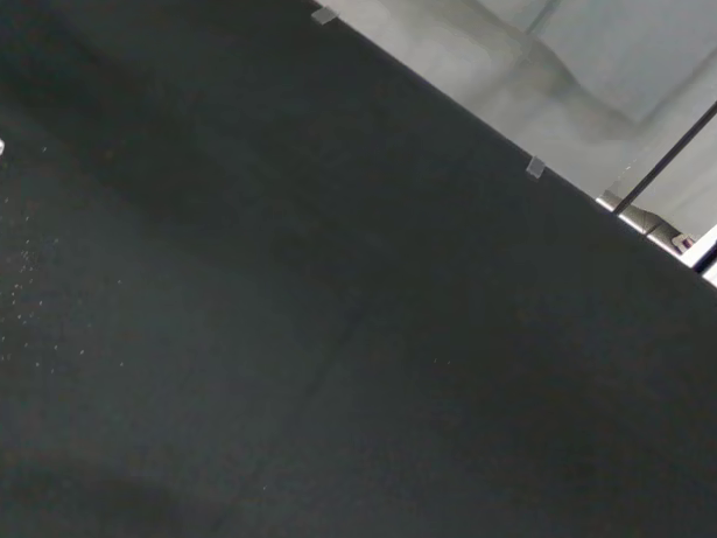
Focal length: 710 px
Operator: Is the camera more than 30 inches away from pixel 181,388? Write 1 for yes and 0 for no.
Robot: 0
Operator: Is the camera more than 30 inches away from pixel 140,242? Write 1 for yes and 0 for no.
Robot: 0
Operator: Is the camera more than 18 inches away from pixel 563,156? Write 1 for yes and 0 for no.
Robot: 1
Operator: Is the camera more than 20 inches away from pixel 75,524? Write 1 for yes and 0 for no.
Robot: 0
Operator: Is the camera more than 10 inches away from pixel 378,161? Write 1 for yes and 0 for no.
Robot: 1
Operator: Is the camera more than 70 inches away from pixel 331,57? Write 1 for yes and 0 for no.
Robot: 0
